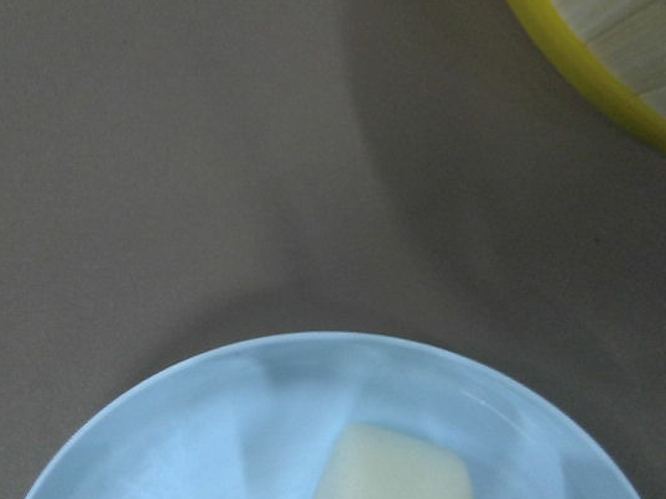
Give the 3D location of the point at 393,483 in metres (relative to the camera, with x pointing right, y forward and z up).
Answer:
(0.015, 0.140, -0.057)

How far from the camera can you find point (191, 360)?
0.476 feet

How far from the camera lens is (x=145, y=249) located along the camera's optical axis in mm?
164

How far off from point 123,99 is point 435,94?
0.09 meters

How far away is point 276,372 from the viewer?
0.15 m

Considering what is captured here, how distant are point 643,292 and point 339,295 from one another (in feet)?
0.28

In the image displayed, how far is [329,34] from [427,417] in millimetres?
109

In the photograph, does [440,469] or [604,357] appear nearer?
[440,469]

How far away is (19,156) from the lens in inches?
6.38

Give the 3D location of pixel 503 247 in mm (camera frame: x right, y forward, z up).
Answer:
(48, 165, 1)

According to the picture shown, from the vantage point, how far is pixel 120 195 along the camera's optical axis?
6.41 inches

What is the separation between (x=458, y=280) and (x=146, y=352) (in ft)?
0.30

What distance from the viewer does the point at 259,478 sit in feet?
0.53

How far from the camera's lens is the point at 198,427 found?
158mm

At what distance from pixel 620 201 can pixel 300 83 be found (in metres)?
0.10

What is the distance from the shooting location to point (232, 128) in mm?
162

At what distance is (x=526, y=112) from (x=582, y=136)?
0.056 ft

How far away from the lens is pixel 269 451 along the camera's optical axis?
0.16 metres

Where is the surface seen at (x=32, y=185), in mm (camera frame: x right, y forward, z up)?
(-86, 163, 19)
